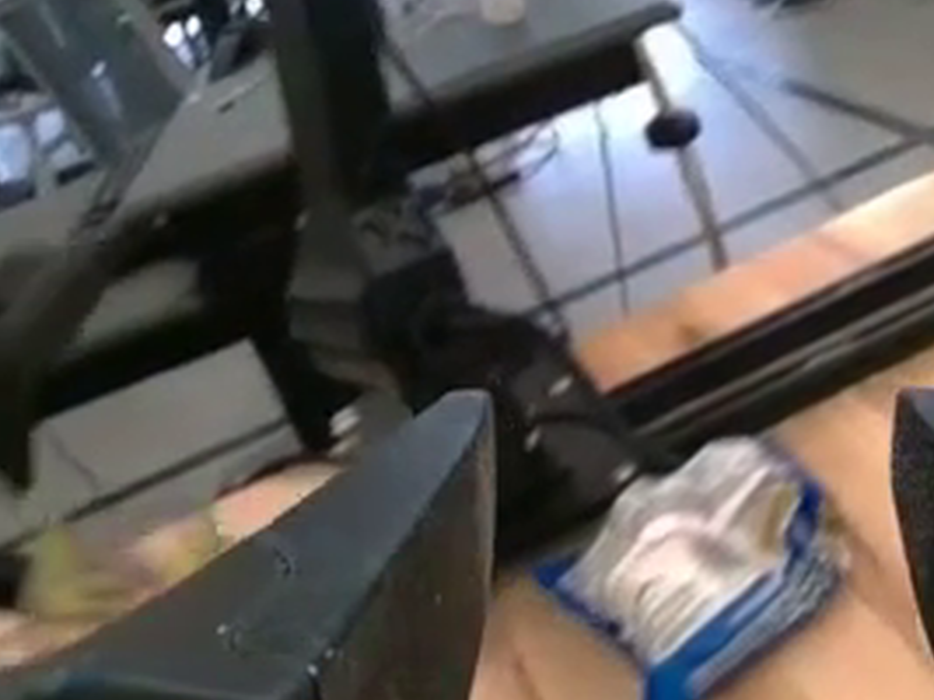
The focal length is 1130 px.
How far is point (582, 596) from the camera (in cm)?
48.3
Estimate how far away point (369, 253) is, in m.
0.50
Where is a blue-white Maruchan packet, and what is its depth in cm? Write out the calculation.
Pixel: (704, 575)
Opposite edges: (612, 636), (814, 480)
Apparent span = sqrt((814 - 612)**2 + (636 - 480)**2) = 255 px
True span ~ 10.8 cm
Distance from the camera = focal length * true span / apparent span = 1130 * 10.8 / 255 = 47.9 cm
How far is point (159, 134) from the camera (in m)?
1.07
